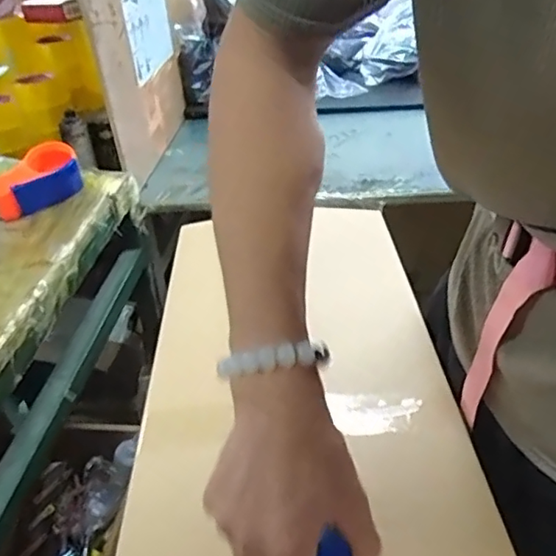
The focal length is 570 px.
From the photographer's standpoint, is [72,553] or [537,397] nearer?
[537,397]

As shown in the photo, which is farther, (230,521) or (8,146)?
(8,146)

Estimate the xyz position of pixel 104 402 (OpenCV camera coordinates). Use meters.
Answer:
(-0.435, 0.313, 1.436)

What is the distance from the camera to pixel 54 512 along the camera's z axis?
1.28 meters

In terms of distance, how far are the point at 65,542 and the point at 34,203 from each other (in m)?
0.79

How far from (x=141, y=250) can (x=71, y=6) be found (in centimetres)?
47.3

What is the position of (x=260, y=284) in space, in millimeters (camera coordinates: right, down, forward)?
(-11, 4, 352)

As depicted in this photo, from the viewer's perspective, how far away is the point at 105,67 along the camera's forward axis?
101.7 centimetres

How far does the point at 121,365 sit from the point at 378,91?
988 millimetres

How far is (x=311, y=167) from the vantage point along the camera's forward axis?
38.7 cm

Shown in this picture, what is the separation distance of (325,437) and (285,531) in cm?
5.5

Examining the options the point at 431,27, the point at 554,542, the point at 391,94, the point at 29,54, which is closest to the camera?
the point at 431,27

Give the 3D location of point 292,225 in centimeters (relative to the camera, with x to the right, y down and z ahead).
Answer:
(1.0, -3.5, 37.7)

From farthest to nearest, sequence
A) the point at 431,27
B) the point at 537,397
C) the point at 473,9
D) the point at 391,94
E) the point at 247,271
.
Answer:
the point at 391,94
the point at 537,397
the point at 247,271
the point at 431,27
the point at 473,9

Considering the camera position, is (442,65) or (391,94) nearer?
(442,65)

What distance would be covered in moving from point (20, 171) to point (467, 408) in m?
0.76

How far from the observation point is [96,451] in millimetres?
1321

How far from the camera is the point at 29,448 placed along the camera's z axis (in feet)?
2.41

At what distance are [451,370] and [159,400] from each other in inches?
11.63

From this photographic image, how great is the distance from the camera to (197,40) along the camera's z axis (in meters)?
1.49

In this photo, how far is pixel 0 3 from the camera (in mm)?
1181

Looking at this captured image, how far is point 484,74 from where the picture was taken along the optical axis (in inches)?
11.50

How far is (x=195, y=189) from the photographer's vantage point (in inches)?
45.66
